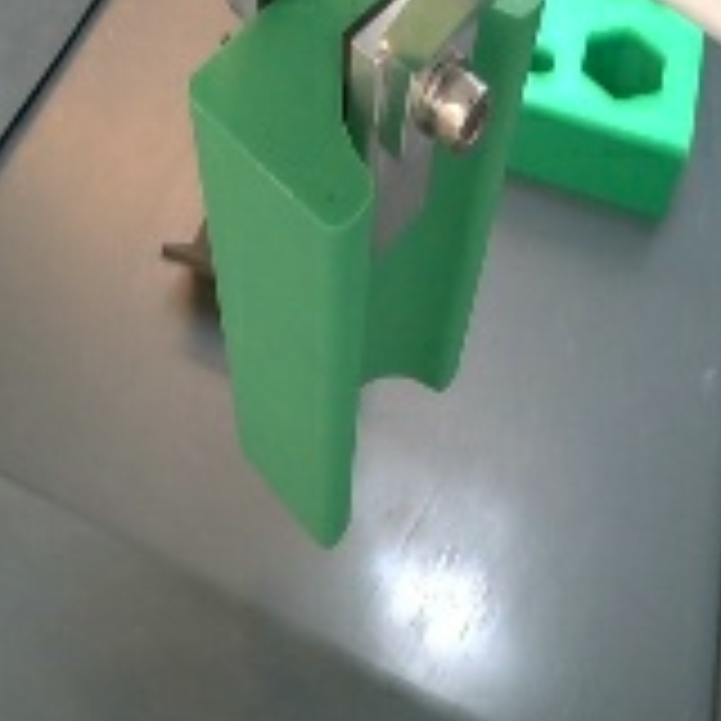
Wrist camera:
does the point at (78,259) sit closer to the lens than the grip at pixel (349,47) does Nope.
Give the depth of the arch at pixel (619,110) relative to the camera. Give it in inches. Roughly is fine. 17 in or so.
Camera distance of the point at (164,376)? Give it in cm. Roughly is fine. Approximately 41 cm.
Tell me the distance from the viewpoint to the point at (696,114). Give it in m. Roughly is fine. Approximately 0.49 m.
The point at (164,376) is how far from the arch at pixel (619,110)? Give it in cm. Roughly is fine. ~30 cm
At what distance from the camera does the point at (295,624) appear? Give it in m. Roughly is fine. It's about 0.36 m away.
